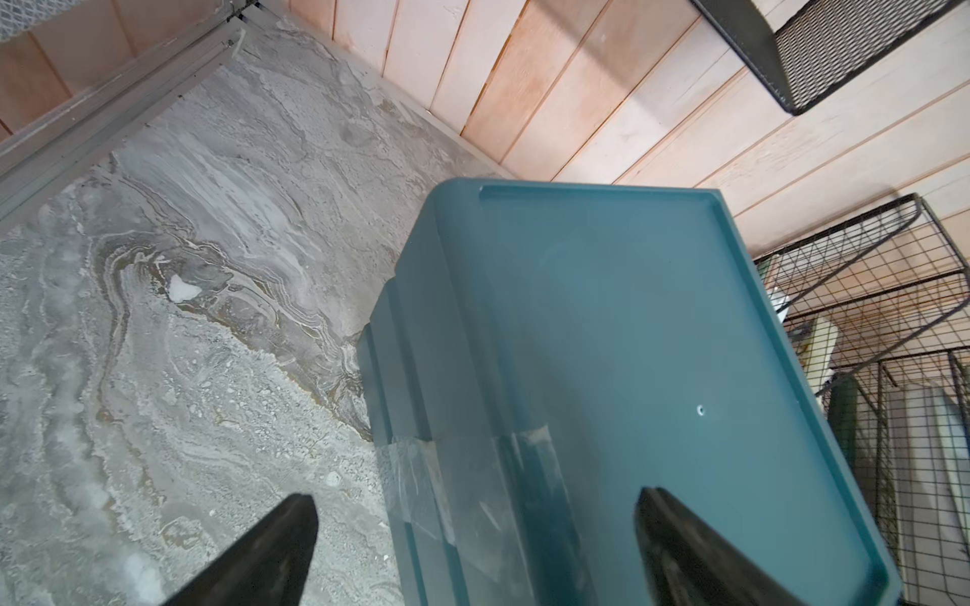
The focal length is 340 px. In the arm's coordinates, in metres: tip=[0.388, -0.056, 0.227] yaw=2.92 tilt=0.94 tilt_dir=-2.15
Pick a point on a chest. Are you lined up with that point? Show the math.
Chest: at (603, 342)
Going straight down, the gripper lands at: (360, 475)
Offset right in the picture ~ 0.047 m
Offset up in the picture ~ 0.047 m
Picture right, in the arm's axes = (cos(yaw), sin(yaw)) = (cos(2.92), sin(2.92)) = (-0.976, 0.220)
Picture up, in the arm's axes = (-sin(yaw), cos(yaw)) = (-0.220, -0.976)
Move = offset right * picture right + offset up * picture up = 0.047 * (-0.976, 0.220) + 0.047 * (-0.220, -0.976) = (-0.056, -0.036) m
New position = tip + move = (0.388, -0.056) + (-0.056, -0.036) = (0.332, -0.092) m
Length of the move = sqrt((-0.056)**2 + (-0.036)**2) = 0.067 m
Lined up (within 0.02 m)? 0.067 >= 0.02, so no
